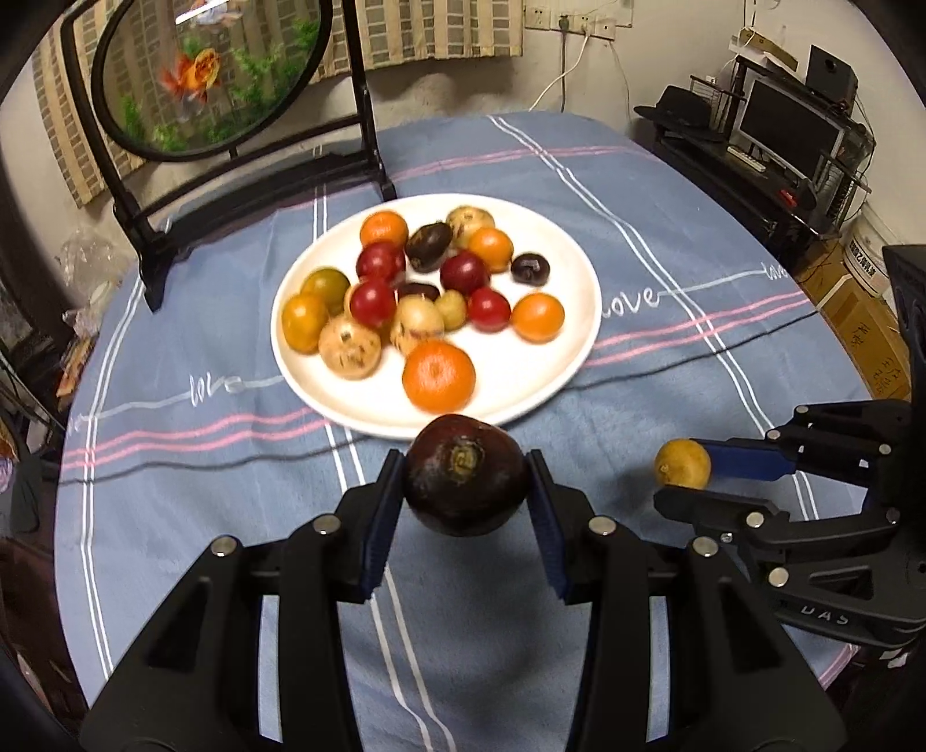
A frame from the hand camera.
Query: If the robot picked up the black stand at [316, 168], which way would it have to carry it in the image to reach the white plate at [519, 374], down or up?
Result: down
Query: quick one: does the white plate at [519, 374] move right or left to get to the black stand at [316, 168]?
Result: left
Query: In screen terms, is the dark fruit at [464, 484] up or down from the black stand at [316, 168]?
Result: down
Query: Would a person carrying the dark fruit at [464, 484] over to the black stand at [316, 168] have to move it toward the right or the left side of the photo?
Result: left
Query: With the gripper camera view in mind, would the dark fruit at [464, 484] be narrower than 0.064m?
Result: Yep
Query: When the dark fruit at [464, 484] is the comparison point, does the black stand at [316, 168] sit farther from the camera or closer to it?
Result: farther
Query: In comparison to the white plate at [519, 374], how is the dark fruit at [464, 484] placed relative to the camera: farther or closer?
Result: closer
